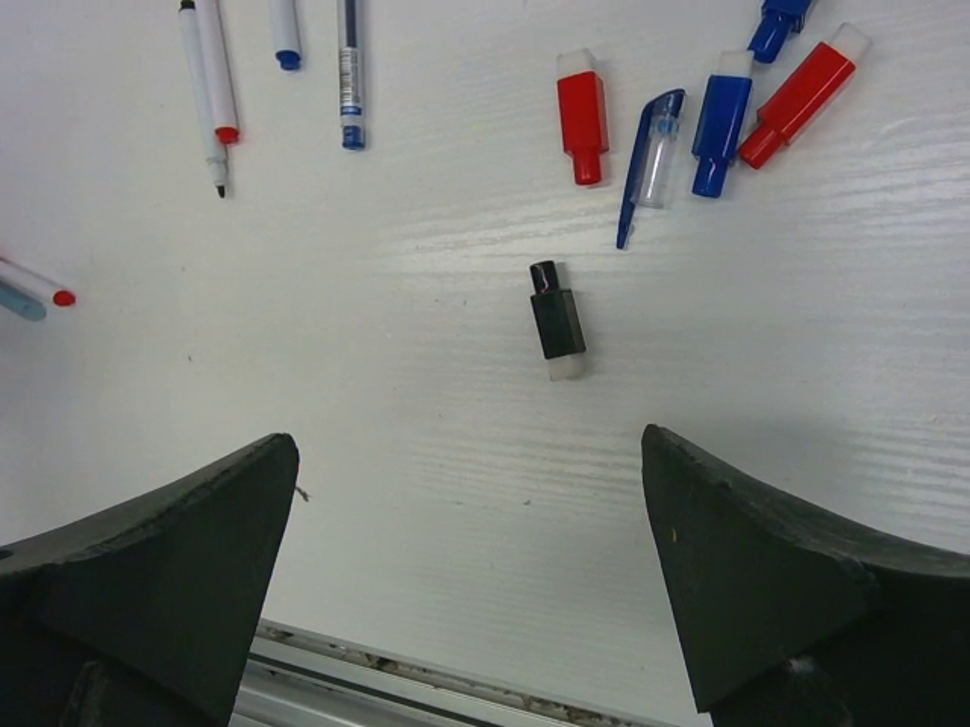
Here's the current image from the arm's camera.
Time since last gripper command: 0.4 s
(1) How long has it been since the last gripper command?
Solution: 0.4 seconds
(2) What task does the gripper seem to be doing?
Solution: Probably picking up a small item
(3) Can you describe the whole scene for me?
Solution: A white tabletop has pens, markers and red, blue and black marker caps scattered over it, mostly toward the top of the photo. Two dark gripper fingers reach in from the lower left and lower right. A metallic rail or edge runs along the bottom.
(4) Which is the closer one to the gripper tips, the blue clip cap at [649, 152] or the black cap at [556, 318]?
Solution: The black cap.
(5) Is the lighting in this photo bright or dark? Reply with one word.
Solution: Bright
